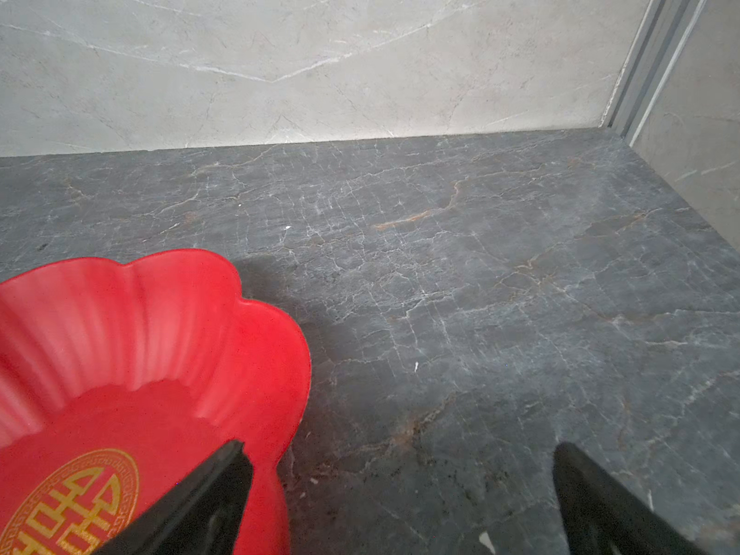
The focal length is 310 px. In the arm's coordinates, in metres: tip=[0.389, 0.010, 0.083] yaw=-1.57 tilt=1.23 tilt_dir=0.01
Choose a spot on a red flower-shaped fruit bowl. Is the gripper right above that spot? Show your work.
Red flower-shaped fruit bowl: at (134, 366)
Where the gripper would land: (407, 506)
Error right in the image ≈ -0.170 m
Error up in the image ≈ 0.069 m
Image right, in the arm's axes = (cos(yaw), sin(yaw)) = (cos(-1.57), sin(-1.57)) = (0.001, -1.000)
Image up, in the arm's axes = (-sin(yaw), cos(yaw)) = (1.000, 0.001)
Move = error right × image right + error up × image up = -0.170 × (0.001, -1.000) + 0.069 × (1.000, 0.001) = (0.069, 0.170) m
New position = tip + move = (0.389, 0.010) + (0.069, 0.170) = (0.458, 0.180) m
Length of the move = √(0.069² + 0.170²) = 0.183 m
Lined up (within 0.02 m)? 0.183 ≥ 0.02, so no
